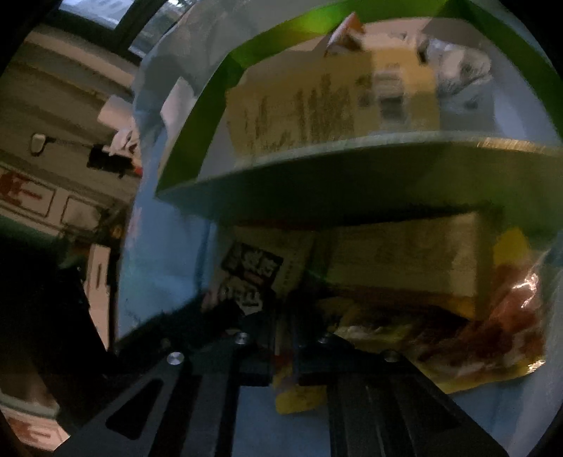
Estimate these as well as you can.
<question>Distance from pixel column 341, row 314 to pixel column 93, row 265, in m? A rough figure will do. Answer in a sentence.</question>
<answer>The distance from pixel column 93, row 265 to pixel column 341, row 314 is 2.19 m.</answer>
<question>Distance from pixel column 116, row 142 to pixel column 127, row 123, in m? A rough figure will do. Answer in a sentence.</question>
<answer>The distance from pixel column 127, row 123 to pixel column 116, row 142 is 0.37 m.</answer>
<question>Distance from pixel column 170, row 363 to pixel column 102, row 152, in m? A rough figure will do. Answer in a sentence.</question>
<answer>The distance from pixel column 102, row 152 to pixel column 170, row 363 is 1.37 m.</answer>
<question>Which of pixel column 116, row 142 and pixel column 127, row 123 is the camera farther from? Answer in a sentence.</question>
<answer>Between pixel column 127, row 123 and pixel column 116, row 142, the one that lies farther from the camera is pixel column 127, row 123.</answer>
